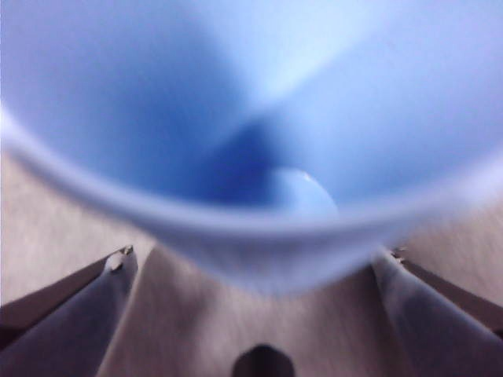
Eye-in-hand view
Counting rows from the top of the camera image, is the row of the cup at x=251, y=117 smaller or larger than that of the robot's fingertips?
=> Smaller.
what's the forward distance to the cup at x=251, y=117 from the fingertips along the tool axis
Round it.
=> 0.01 m.
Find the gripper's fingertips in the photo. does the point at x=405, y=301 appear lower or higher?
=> Lower.
